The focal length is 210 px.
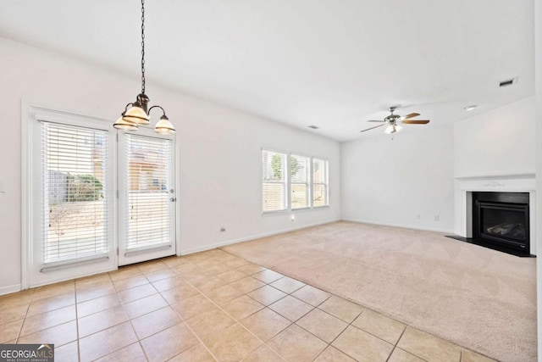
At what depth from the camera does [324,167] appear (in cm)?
716

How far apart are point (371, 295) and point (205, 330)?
1.75 meters

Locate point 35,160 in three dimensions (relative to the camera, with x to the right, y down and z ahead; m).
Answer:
(-2.82, -0.24, 2.57)

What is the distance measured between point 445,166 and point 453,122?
1092 millimetres

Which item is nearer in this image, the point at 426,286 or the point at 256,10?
the point at 256,10

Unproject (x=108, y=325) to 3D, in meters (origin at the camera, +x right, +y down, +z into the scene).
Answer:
(-1.43, 1.27, 1.88)

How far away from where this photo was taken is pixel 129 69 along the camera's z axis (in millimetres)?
3035

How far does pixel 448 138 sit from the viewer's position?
17.9 ft

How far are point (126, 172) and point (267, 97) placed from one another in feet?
8.66

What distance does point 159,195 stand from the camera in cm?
354

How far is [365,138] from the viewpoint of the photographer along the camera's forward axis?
23.0ft

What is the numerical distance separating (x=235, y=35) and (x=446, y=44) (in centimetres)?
240

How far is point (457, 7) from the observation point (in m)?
1.96

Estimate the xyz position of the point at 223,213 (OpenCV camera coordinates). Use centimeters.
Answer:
(-95, 65, 434)

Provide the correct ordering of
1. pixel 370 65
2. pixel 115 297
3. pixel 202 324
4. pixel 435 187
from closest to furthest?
pixel 202 324
pixel 115 297
pixel 370 65
pixel 435 187

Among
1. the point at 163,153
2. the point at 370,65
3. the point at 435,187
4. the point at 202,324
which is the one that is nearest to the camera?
the point at 202,324

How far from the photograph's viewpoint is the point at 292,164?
19.6 feet

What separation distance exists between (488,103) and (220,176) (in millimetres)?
5352

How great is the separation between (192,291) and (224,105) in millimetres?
3351

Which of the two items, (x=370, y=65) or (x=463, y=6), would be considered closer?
(x=463, y=6)

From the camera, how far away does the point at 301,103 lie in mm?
4250

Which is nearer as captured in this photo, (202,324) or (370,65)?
(202,324)

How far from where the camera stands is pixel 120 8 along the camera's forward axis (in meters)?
1.99
